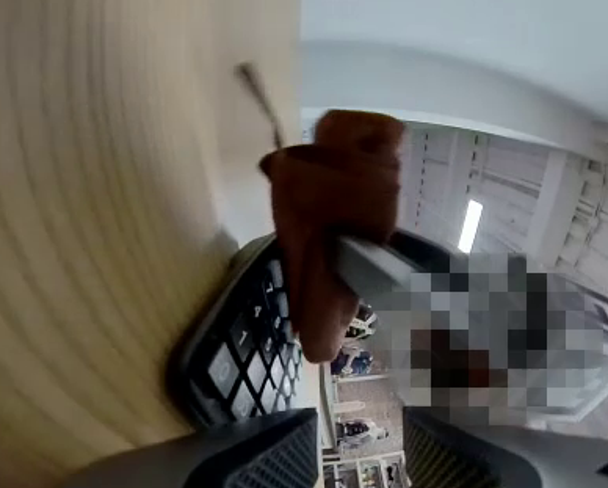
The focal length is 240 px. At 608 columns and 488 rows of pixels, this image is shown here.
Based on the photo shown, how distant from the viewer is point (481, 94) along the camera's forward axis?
35.66 inches

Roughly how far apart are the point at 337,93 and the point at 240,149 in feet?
3.475

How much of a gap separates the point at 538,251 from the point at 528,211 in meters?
0.596

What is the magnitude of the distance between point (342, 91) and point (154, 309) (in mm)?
1192

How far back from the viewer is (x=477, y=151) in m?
2.633

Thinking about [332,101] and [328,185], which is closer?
[328,185]

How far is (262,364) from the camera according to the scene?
0.360ft

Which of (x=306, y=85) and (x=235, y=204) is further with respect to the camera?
(x=306, y=85)

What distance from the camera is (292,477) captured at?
65 mm

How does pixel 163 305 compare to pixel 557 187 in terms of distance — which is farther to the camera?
pixel 557 187

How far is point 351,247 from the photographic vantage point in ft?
0.396

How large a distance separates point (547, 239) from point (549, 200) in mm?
350

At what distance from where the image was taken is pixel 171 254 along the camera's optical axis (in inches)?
3.37

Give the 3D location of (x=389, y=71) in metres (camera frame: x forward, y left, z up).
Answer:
(0.935, -0.338, 0.795)

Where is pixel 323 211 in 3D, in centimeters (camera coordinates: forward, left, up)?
(12.7, -1.0, 1.8)

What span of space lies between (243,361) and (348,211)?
0.093 metres

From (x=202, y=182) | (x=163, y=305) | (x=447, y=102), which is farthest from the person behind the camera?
(x=447, y=102)

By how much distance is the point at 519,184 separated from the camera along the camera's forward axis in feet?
6.273

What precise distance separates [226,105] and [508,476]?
20.3 cm

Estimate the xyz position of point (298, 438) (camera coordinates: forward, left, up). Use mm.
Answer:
(73, 6, -73)

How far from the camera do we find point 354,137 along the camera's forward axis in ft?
0.374

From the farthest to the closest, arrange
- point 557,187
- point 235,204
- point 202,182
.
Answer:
point 557,187 → point 235,204 → point 202,182

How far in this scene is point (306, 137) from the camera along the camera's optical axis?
1.860 m
